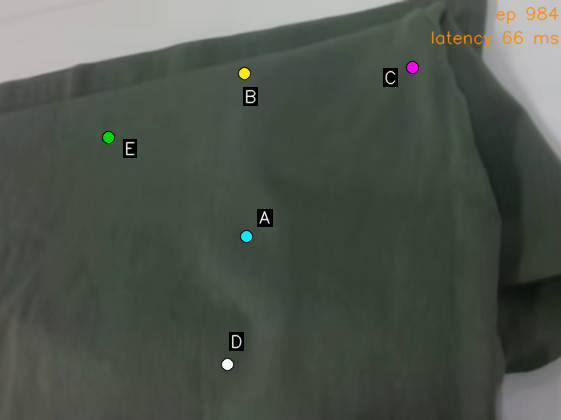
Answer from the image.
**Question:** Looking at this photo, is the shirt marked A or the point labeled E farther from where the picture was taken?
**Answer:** The point labeled E.

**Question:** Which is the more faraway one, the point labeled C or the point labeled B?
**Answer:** The point labeled B.

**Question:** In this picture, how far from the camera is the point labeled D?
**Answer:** Around 245 millimetres.

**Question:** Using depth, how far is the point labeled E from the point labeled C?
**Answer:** Around 185 millimetres.

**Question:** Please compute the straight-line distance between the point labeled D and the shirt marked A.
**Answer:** Around 61 millimetres.

